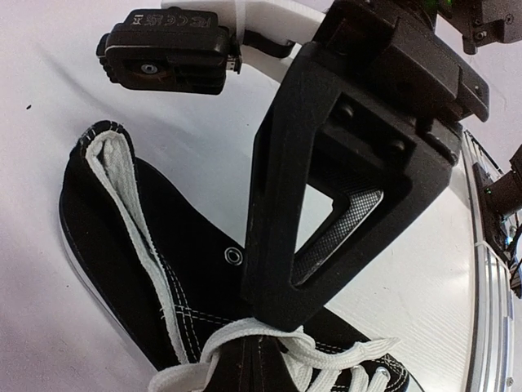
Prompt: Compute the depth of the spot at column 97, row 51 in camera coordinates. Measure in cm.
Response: Approximately 9.1 cm.

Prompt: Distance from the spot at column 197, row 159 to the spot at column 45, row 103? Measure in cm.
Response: My estimate is 13.0 cm.

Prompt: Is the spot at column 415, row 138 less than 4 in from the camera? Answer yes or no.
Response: Yes

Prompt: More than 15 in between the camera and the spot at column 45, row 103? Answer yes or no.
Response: No

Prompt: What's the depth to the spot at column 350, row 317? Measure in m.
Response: I'd estimate 0.168 m.

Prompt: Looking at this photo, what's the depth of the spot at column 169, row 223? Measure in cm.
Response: Roughly 11.9 cm.

